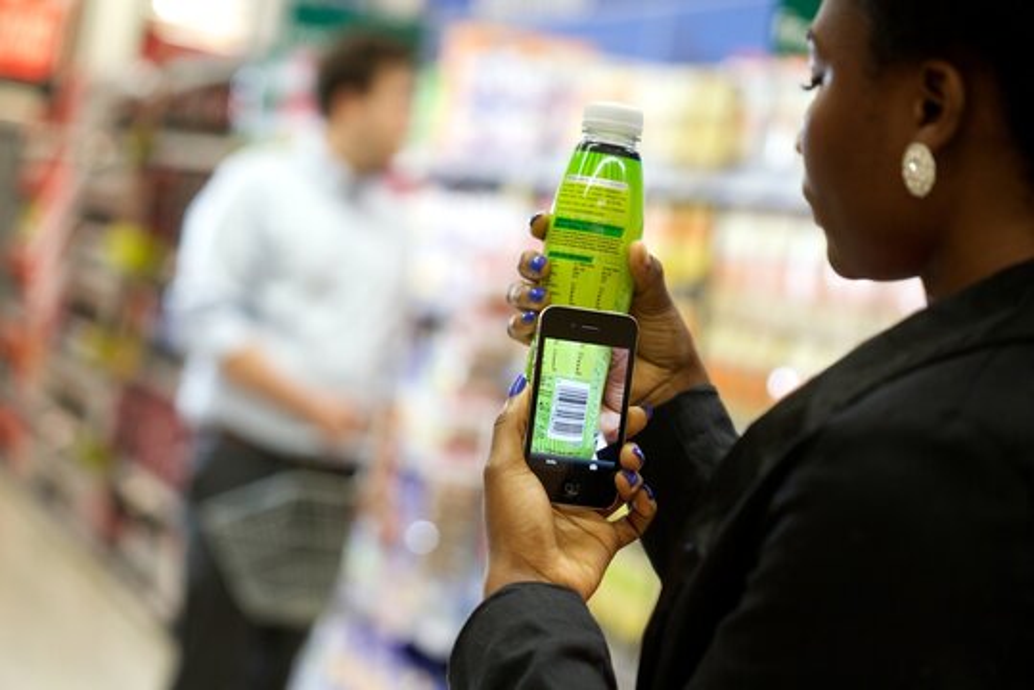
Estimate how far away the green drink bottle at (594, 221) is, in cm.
120.0
